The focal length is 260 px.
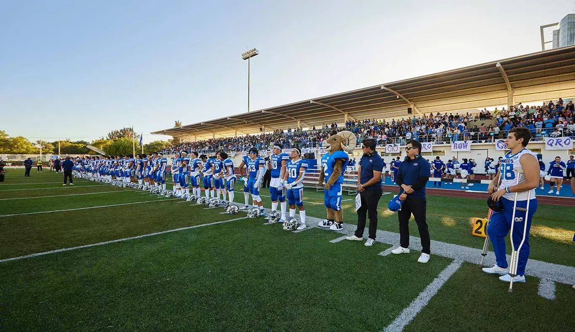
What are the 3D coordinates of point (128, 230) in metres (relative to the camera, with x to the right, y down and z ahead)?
(-4.19, 1.69, 6.92)

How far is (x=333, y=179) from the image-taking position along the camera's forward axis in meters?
6.18

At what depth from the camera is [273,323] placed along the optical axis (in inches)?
116

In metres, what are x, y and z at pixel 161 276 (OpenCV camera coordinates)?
(-2.00, 1.75, 4.17)

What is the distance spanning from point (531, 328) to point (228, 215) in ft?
24.6

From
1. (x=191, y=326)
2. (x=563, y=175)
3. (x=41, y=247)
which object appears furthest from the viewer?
(x=563, y=175)

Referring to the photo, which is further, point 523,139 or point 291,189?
point 291,189

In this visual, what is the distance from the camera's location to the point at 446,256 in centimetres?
496

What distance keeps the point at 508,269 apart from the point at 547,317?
3.99ft

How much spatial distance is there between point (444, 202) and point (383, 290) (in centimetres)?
946

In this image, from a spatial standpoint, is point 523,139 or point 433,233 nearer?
point 523,139

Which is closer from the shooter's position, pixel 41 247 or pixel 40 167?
pixel 41 247

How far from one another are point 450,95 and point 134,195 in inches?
1154

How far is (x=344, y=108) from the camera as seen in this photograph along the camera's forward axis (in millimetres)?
33938

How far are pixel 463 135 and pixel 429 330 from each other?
22.9 metres

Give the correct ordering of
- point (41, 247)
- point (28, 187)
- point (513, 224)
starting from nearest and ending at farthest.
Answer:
1. point (513, 224)
2. point (41, 247)
3. point (28, 187)

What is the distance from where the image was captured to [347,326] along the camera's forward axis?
2.91 meters

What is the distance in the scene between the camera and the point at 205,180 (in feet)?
36.2

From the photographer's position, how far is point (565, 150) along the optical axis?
59.7ft

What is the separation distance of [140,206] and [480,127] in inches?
1030

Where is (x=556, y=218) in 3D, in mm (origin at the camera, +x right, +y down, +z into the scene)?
(8531, 1650, 8336)

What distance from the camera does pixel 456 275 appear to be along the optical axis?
414 cm

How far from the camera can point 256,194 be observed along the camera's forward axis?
8.78 meters
